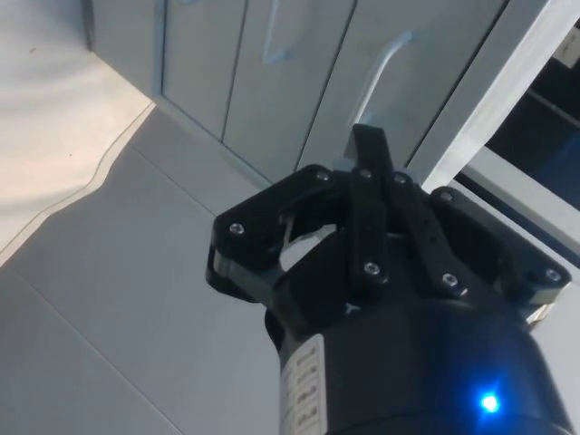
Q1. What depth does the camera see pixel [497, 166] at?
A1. 1.56m

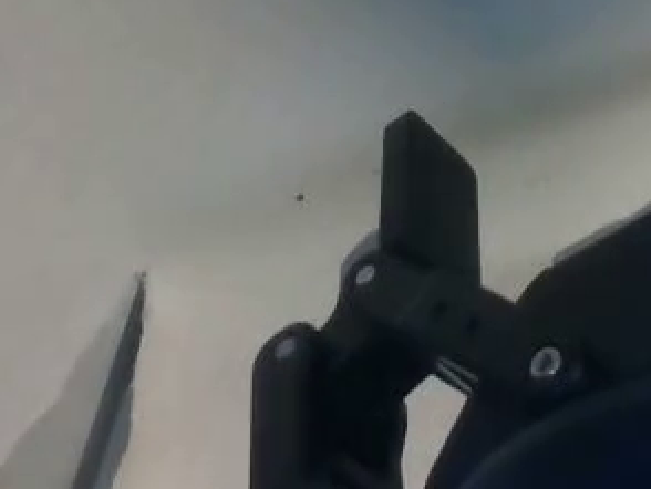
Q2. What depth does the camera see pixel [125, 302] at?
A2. 0.55m

